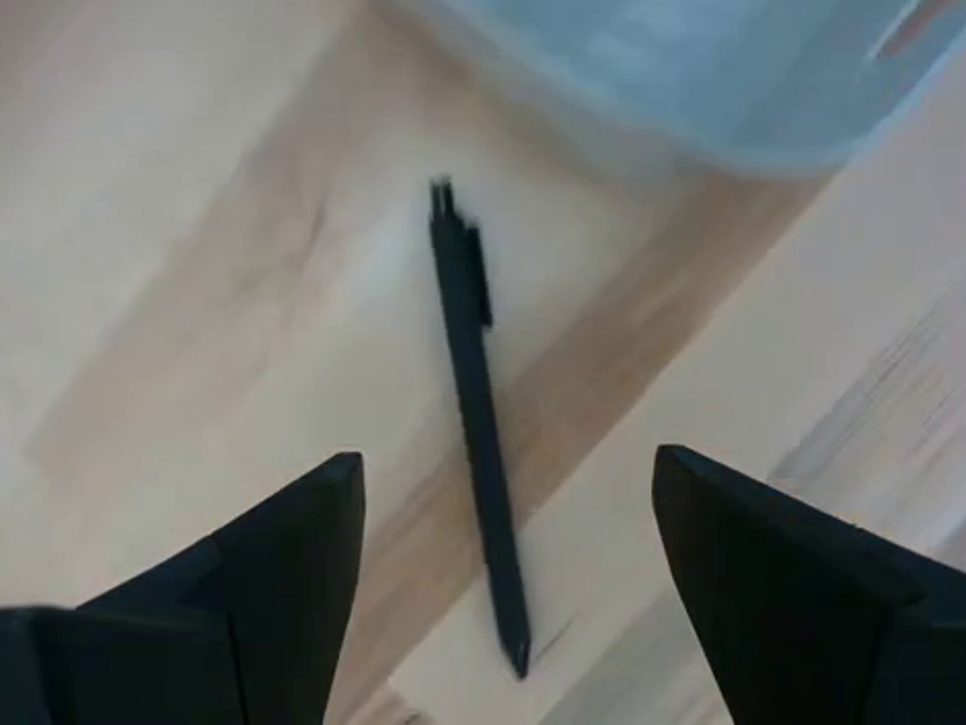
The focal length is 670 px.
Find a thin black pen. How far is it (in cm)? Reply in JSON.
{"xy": [475, 397], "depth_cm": 19.1}
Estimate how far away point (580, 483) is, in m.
0.195
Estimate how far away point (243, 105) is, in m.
0.190
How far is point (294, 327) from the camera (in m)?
0.195
